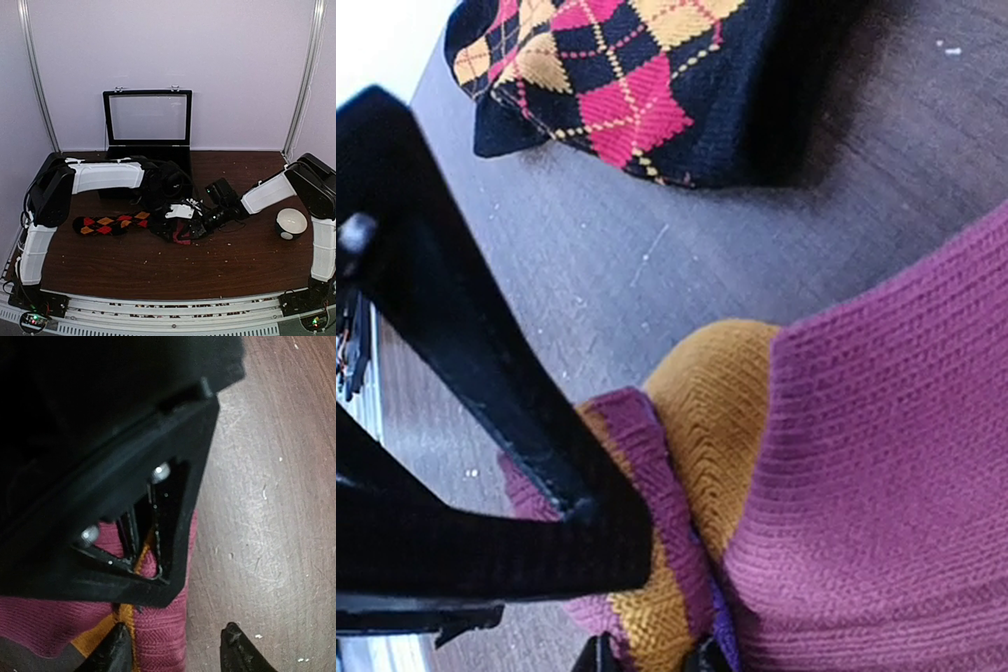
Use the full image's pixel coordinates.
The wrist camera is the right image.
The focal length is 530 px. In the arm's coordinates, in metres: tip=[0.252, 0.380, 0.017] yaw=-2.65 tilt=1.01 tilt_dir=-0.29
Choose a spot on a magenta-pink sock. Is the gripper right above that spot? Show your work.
Magenta-pink sock: at (952, 517)
Where the gripper would land: (698, 644)
Error right in the image ≈ 0.054 m
Error up in the image ≈ 0.028 m
Image right, in the arm's axes = (cos(yaw), sin(yaw)) = (cos(-2.65), sin(-2.65)) = (-0.882, -0.472)
Image up, in the arm's axes = (-sin(yaw), cos(yaw)) = (0.472, -0.882)
Move = error right × image right + error up × image up = 0.054 × (-0.882, -0.472) + 0.028 × (0.472, -0.882) = (-0.034, -0.050) m
New position = tip + move = (0.252, 0.380) + (-0.034, -0.050) = (0.218, 0.330) m
Distance to move = √((-0.034)² + (-0.050)²) = 0.060 m
Lined up (within 0.02 m)? 0.060 ≥ 0.02, so no
